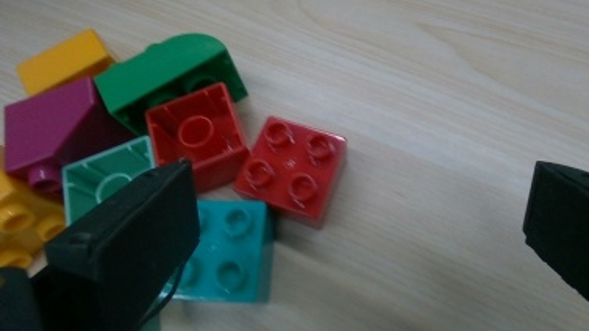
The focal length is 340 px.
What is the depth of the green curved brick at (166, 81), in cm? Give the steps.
True size: about 4.8 cm
Edge pixels: (104, 104), (231, 59)
Size in pixels = sqrt((231 - 104)^2 + (104 - 59)^2) = 135 px
Depth = focal length * true size / size in pixels = 340 * 4.8 / 135 = 12.1 cm
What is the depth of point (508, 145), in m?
0.140
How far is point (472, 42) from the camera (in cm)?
16.4
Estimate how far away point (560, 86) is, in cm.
15.1
